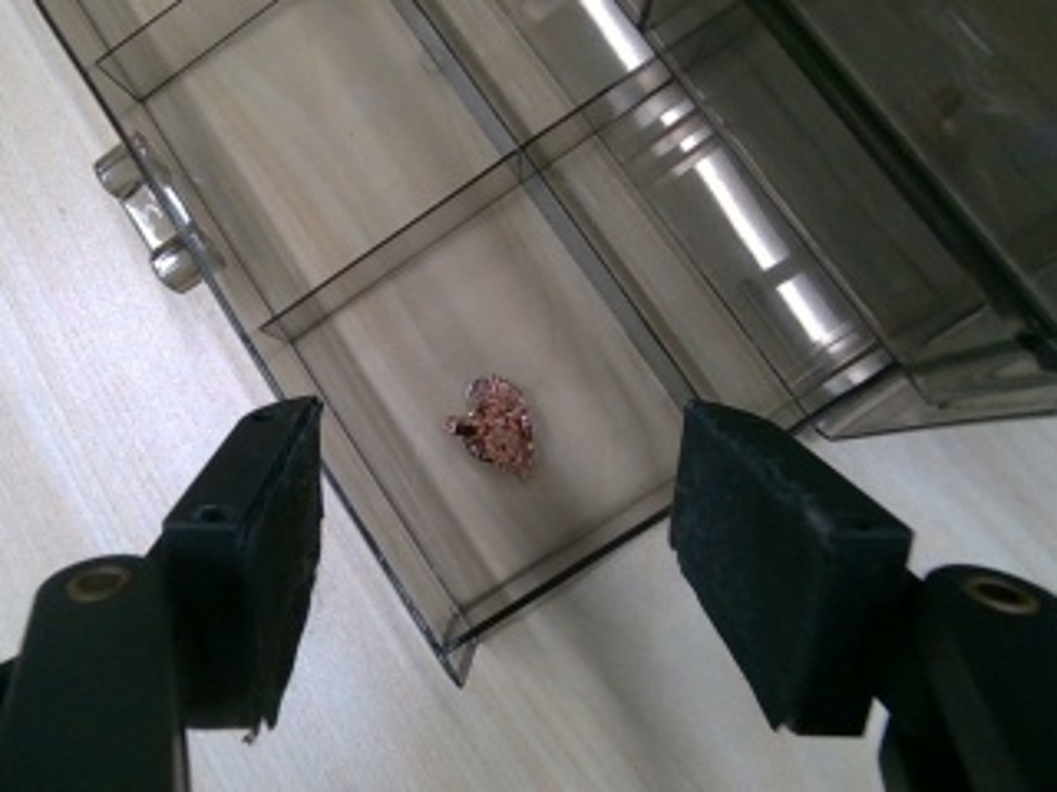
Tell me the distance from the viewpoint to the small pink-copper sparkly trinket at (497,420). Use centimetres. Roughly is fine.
Close to 16 centimetres.
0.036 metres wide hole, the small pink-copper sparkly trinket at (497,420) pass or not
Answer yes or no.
Yes
